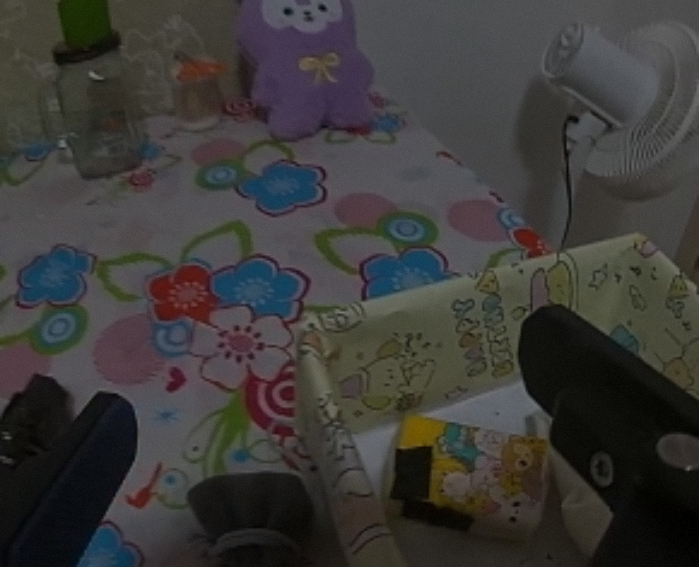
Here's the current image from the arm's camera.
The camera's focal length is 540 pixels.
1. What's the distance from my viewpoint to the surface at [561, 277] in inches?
10.3 in
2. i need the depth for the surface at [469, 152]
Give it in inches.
34.1 in
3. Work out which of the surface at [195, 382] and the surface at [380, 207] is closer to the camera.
the surface at [195, 382]
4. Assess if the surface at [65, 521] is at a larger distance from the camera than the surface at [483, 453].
no
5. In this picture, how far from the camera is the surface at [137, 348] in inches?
13.7 in
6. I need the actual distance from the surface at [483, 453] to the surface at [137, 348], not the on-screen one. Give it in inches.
9.2 in
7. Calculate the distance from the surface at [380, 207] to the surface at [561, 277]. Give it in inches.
9.1 in
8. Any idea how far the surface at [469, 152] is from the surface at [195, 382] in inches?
26.6 in
